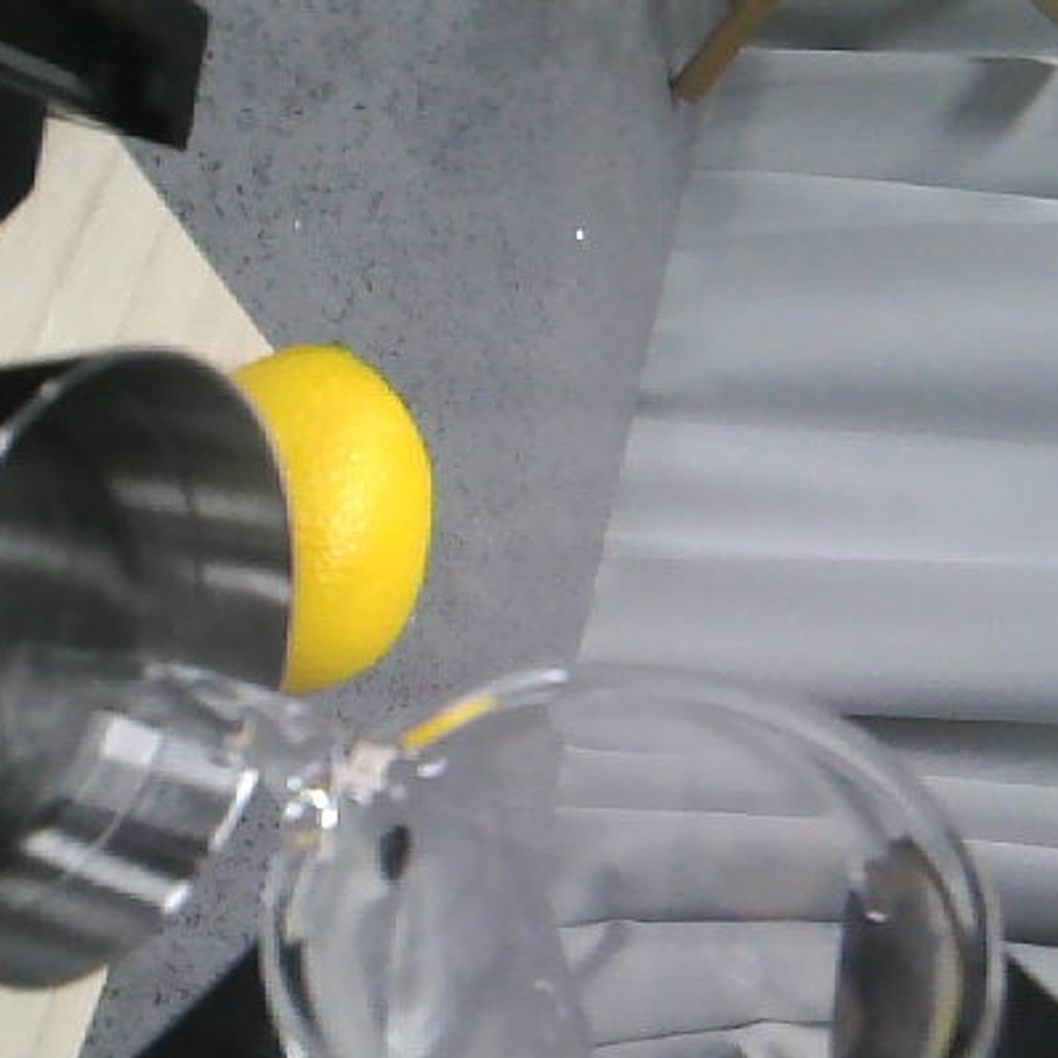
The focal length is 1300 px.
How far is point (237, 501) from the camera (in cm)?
12.2
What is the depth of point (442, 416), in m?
0.512
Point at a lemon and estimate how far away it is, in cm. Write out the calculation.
Position in the image: (349, 450)
Endpoints: (321, 345), (370, 663)
Size in pixels = √((370 − 321)² + (663 − 345)²) = 322 px
Physical size ≈ 7.6 cm
Depth = focal length × physical size ÷ size in pixels = 1300 × 7.6 ÷ 322 = 30.7 cm
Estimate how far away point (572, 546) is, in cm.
67.7
